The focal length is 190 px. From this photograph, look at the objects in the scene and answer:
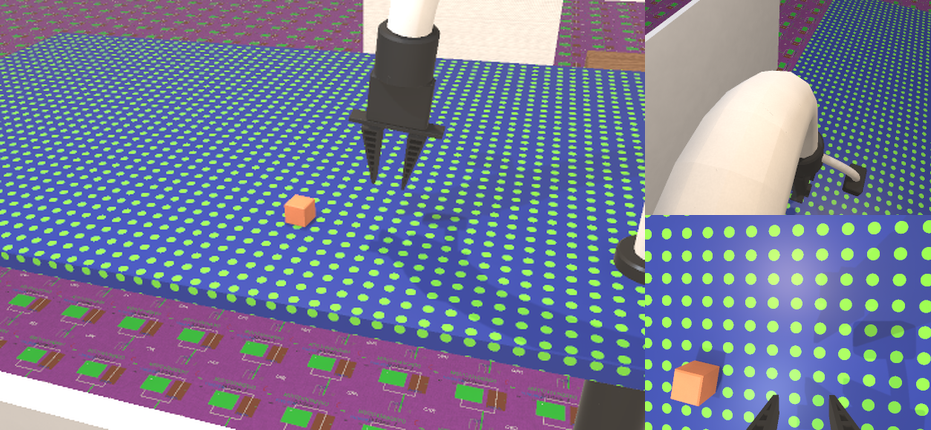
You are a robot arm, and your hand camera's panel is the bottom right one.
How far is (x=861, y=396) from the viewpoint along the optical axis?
0.637 ft

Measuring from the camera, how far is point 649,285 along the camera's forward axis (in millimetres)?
232

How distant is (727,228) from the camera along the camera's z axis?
205mm

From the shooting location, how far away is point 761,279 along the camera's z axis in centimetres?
20.3

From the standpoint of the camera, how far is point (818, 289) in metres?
0.192

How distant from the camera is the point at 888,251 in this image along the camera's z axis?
0.569 feet

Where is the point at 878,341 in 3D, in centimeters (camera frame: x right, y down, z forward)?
(9.2, 1.8, 18.5)

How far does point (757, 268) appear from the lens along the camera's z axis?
20.3 cm

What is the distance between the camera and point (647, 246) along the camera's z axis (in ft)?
0.747

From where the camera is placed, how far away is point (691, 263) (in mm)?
218
